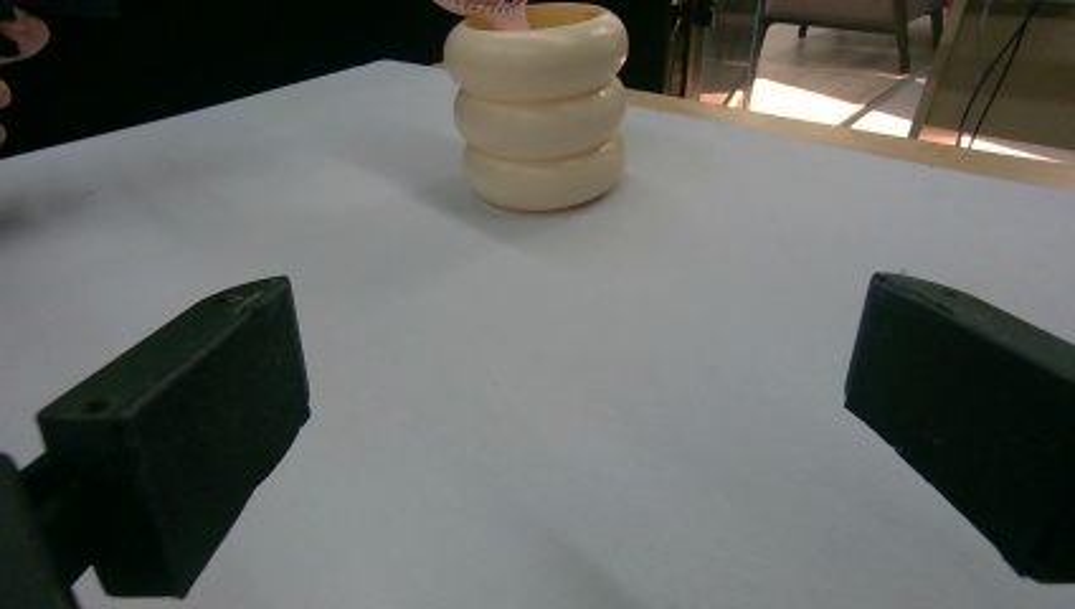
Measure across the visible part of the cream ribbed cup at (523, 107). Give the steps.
Physical span: about 9.6 cm
Endpoints: (455, 107), (624, 107)
Apparent span = 624 - 455 = 169 px
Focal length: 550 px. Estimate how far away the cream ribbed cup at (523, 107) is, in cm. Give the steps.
Depth = focal length * physical span / apparent span = 550 * 9.6 / 169 = 31.2 cm
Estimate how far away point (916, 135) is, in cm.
133.5
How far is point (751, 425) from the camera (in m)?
0.19
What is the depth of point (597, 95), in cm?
30.0
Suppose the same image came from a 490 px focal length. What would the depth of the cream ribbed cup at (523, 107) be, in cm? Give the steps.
Depth = focal length * physical span / apparent span = 490 * 9.6 / 169 = 27.8 cm
